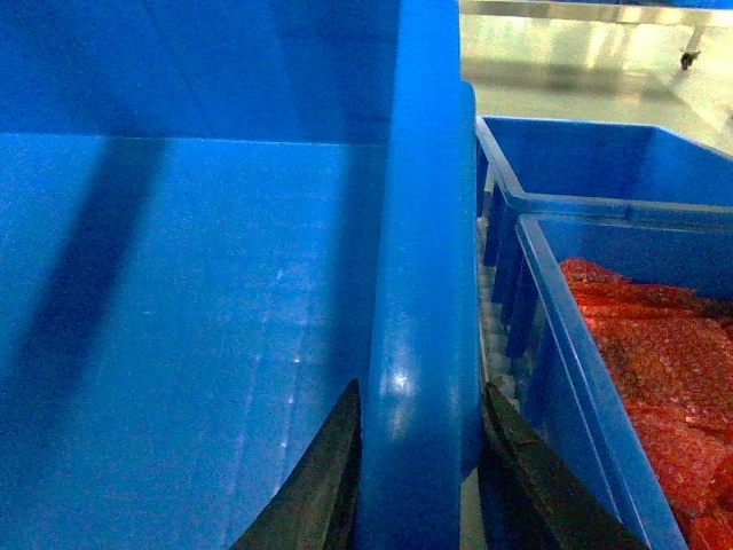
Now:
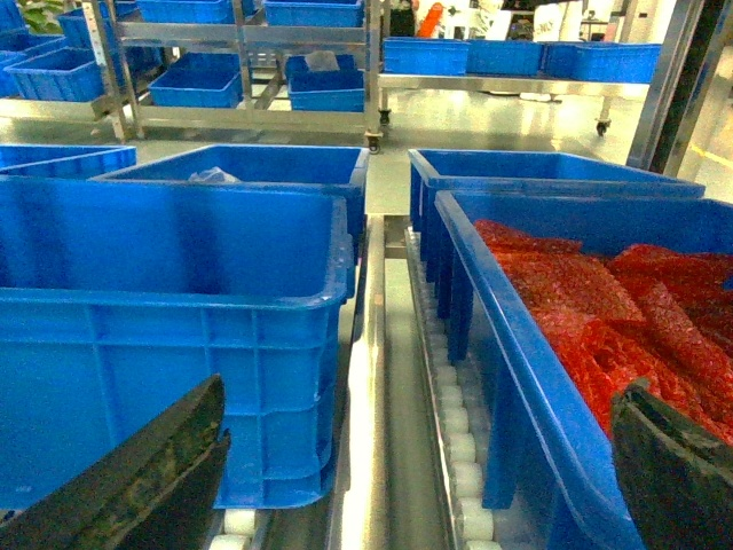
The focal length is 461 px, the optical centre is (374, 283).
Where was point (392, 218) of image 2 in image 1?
hidden
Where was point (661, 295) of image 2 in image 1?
out of view
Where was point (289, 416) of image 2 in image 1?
out of view
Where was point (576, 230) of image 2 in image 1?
[684, 266]
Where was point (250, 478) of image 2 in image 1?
out of view
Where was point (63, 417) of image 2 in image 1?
out of view
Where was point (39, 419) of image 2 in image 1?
out of view
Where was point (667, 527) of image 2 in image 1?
on the gripper
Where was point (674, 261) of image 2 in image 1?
out of view
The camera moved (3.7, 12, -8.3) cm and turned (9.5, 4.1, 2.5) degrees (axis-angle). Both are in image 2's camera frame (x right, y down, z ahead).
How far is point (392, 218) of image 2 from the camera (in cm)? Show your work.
In image 1: hidden, so can't triangulate
Estimated depth ~ 106.8 cm
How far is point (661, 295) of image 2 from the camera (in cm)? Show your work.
In image 1: out of view, so can't triangulate
Estimated depth ~ 44.9 cm
